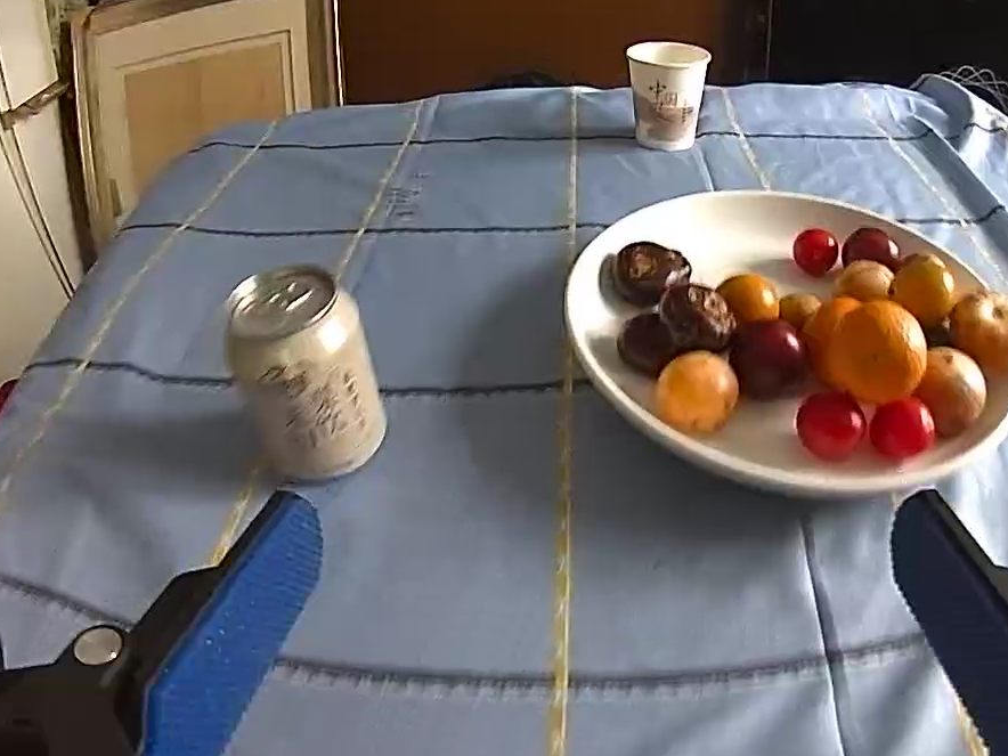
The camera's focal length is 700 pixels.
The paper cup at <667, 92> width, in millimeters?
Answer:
61 millimeters.
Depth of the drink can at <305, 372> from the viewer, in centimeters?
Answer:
27.3 centimeters.
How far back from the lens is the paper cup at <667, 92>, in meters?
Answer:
0.576 meters.
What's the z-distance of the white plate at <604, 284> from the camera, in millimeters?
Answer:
402 millimeters.
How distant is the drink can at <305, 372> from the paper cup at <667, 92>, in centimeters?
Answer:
40.9 centimeters.
